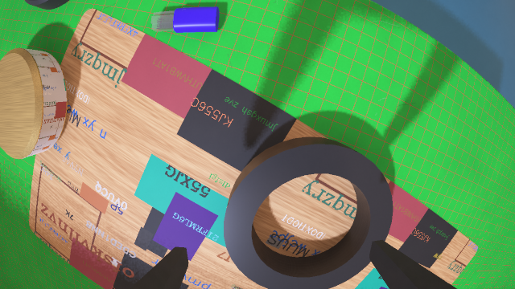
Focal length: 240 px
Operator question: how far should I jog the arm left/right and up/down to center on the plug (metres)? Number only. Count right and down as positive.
-0.053, -0.119

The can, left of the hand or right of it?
left

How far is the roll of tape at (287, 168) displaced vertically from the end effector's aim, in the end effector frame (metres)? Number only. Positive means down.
-0.033

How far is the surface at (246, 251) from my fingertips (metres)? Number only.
0.047

